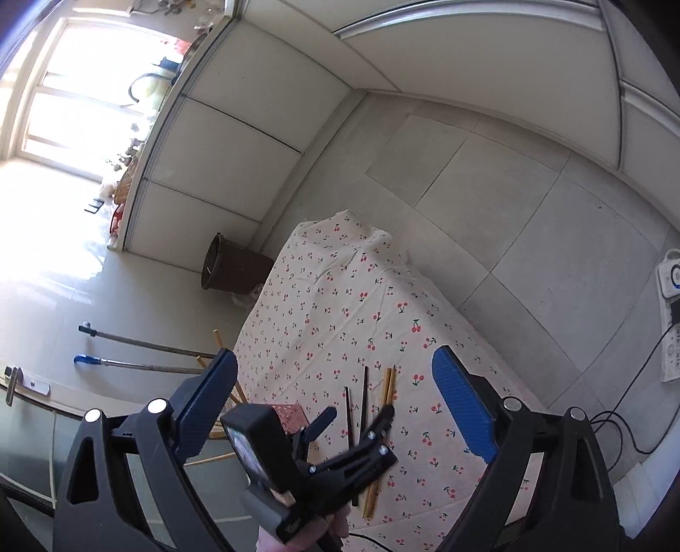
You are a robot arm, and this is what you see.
Need the camera-distance difference: pixel (494,138) minus pixel (551,313). -> approx. 156 millimeters
Out of pixel (204,299) and pixel (297,116), which is closer in? -> pixel (297,116)
Of pixel (404,151) and pixel (449,366), which has the smaller depth? -> pixel (449,366)
Quick one: depth of pixel (519,320)? -> approx. 420 millimeters
I'd like to know the distance between pixel (404,151) and pixel (449,366). -> approx. 839 millimeters
